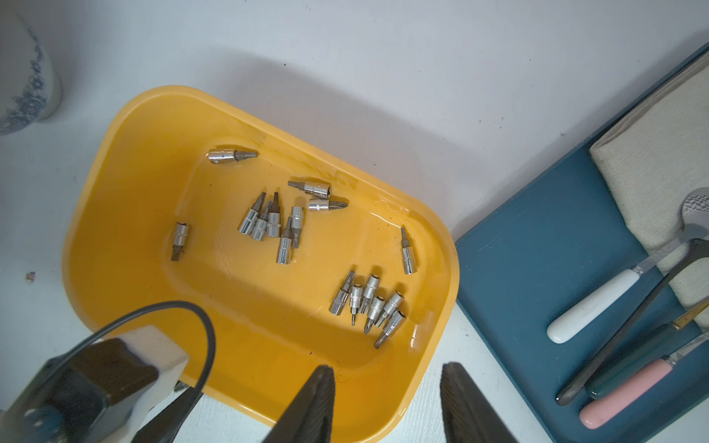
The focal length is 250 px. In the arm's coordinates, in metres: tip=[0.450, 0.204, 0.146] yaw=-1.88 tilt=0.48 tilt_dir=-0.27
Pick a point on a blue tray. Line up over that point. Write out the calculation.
Blue tray: pixel (555, 242)
Going straight down, the gripper lands at: (370, 292)
Gap right in the image ≈ 0.162 m
Gap up in the image ≈ 0.042 m
Image right, in the arm's axes = (cos(yaw), sin(yaw)) = (cos(-1.88), sin(-1.88)) = (-0.304, -0.953)
Image up, in the arm's axes = (-sin(yaw), cos(yaw)) = (0.953, -0.304)
Move = gap right * image right + gap up * image up = 0.162 * (-0.304, -0.953) + 0.042 * (0.953, -0.304) = (-0.009, -0.167) m
Target = tip + move = (0.450, 0.204) + (-0.009, -0.167) = (0.441, 0.037) m
Length of the move = sqrt((-0.009)^2 + (-0.167)^2) = 0.167 m
Lined up before moving (within 0.02 m)? 0.167 >= 0.02, so no
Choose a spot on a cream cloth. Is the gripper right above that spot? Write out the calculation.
Cream cloth: pixel (651, 155)
Going straight down, the gripper lands at: (370, 292)
Gap right in the image ≈ 0.219 m
Gap up in the image ≈ 0.108 m
Image right, in the arm's axes = (cos(yaw), sin(yaw)) = (cos(-1.88), sin(-1.88)) = (-0.304, -0.953)
Image up, in the arm's axes = (-sin(yaw), cos(yaw)) = (0.953, -0.304)
Move = gap right * image right + gap up * image up = 0.219 * (-0.304, -0.953) + 0.108 * (0.953, -0.304) = (0.036, -0.242) m
Target = tip + move = (0.450, 0.204) + (0.036, -0.242) = (0.486, -0.038) m
Length of the move = sqrt(0.036^2 + (-0.242)^2) = 0.245 m
Lined up (within 0.02 m)? 0.245 >= 0.02, so no
